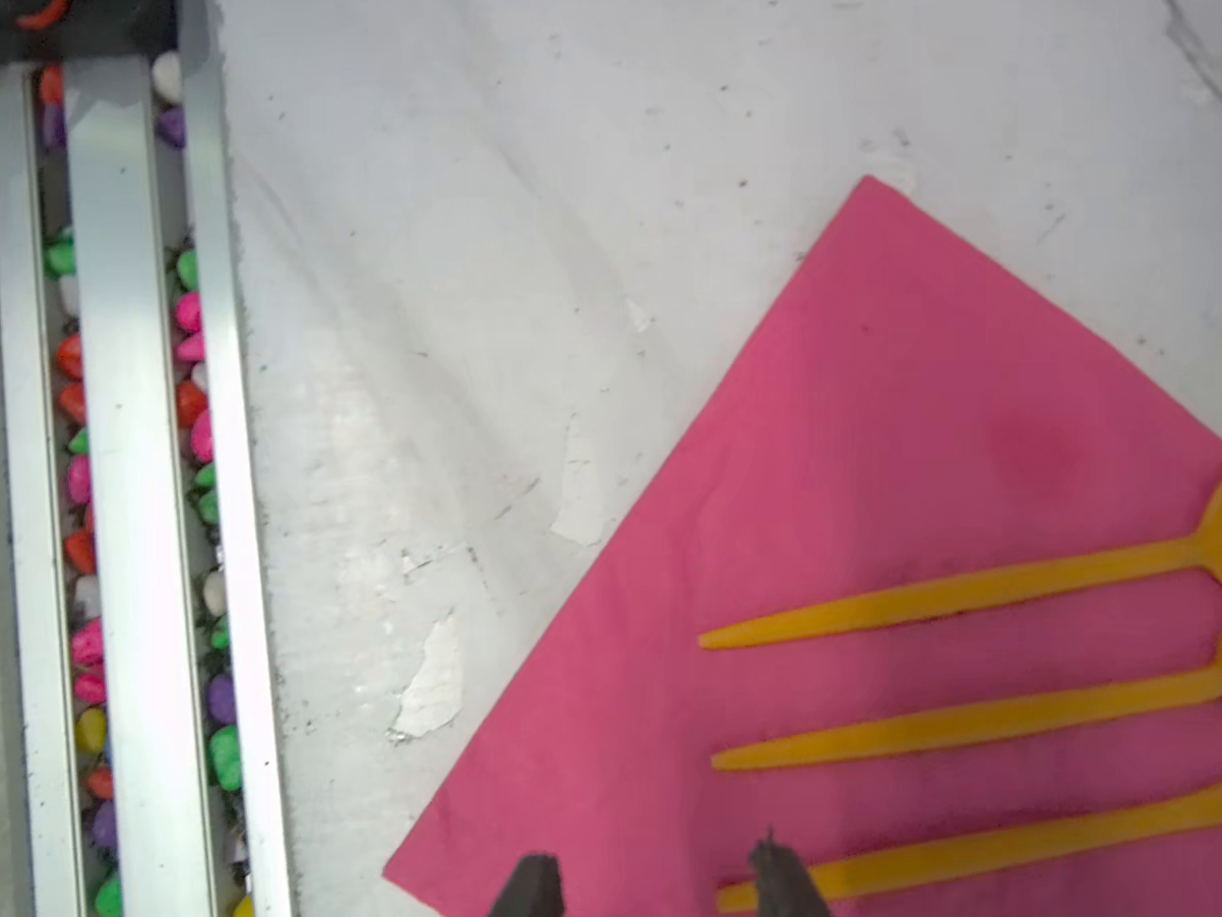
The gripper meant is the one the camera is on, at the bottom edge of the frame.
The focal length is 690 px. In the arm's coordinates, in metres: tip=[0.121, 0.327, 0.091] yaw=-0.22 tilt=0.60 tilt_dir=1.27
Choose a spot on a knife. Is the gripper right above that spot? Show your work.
Knife: at (1089, 826)
Going straight down, the gripper lands at: (624, 758)
Gap right in the picture: about 0.114 m
Gap up in the picture: about -0.016 m
Picture right, in the arm's axes = (cos(yaw), sin(yaw)) = (cos(-0.22), sin(-0.22)) = (0.976, -0.218)
Picture up, in the arm's axes = (-sin(yaw), cos(yaw)) = (0.218, 0.976)
Move = gap right * picture right + gap up * picture up = 0.114 * (0.976, -0.218) + (-0.016) * (0.218, 0.976) = (0.108, -0.040) m
Target = tip + move = (0.121, 0.327) + (0.108, -0.040) = (0.229, 0.287) m
Length of the move = sqrt(0.108^2 + (-0.040)^2) = 0.115 m
Lined up (within 0.02 m)? 0.115 >= 0.02, so no
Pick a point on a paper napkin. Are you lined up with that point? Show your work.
Paper napkin: at (901, 411)
Going straight down, the gripper lands at: (624, 758)
Gap right in the picture: about 0.071 m
Gap up in the picture: about 0.081 m
Picture right, in the arm's axes = (cos(yaw), sin(yaw)) = (cos(-0.22), sin(-0.22)) = (0.976, -0.218)
Picture up, in the arm's axes = (-sin(yaw), cos(yaw)) = (0.218, 0.976)
Move = gap right * picture right + gap up * picture up = 0.071 * (0.976, -0.218) + 0.081 * (0.218, 0.976) = (0.087, 0.064) m
Target = tip + move = (0.121, 0.327) + (0.087, 0.064) = (0.208, 0.391) m
Length of the move = sqrt(0.087^2 + 0.064^2) = 0.108 m
Lined up (within 0.02 m)? 0.108 >= 0.02, so no
